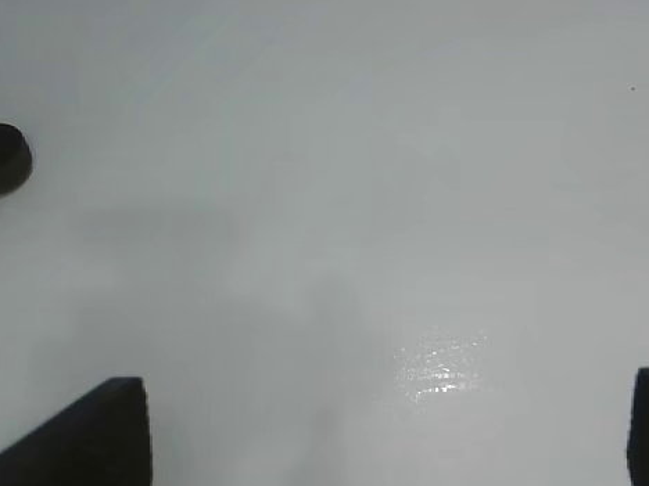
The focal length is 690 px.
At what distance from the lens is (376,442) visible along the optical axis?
1.218ft

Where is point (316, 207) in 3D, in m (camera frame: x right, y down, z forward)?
(-0.005, -0.024, 0.470)

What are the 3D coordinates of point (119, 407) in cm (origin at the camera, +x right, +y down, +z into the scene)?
(-3.1, 2.5, 11.1)

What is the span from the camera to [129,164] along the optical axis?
0.503 metres

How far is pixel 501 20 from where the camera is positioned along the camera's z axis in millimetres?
580

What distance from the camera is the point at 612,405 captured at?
37.5 centimetres

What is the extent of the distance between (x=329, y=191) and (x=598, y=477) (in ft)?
0.795

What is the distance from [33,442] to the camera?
0.317ft

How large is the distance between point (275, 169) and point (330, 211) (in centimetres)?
5.6

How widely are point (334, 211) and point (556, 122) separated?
0.183 metres

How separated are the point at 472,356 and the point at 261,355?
122 millimetres

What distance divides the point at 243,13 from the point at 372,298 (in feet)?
1.012

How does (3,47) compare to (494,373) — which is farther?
(3,47)

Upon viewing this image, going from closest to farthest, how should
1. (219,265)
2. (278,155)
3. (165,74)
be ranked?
(219,265), (278,155), (165,74)

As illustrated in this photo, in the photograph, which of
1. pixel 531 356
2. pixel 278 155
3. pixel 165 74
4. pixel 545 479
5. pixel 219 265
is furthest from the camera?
pixel 165 74

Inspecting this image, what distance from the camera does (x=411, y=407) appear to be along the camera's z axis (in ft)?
1.251

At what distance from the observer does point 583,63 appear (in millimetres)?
543

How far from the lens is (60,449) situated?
9.5 centimetres

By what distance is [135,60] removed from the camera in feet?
1.876

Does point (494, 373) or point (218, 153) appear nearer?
point (494, 373)

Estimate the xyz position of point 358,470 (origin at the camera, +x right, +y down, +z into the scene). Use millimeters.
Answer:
(18, 119, 364)

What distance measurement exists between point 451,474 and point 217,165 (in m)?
0.264

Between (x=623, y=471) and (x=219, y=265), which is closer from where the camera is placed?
(x=623, y=471)
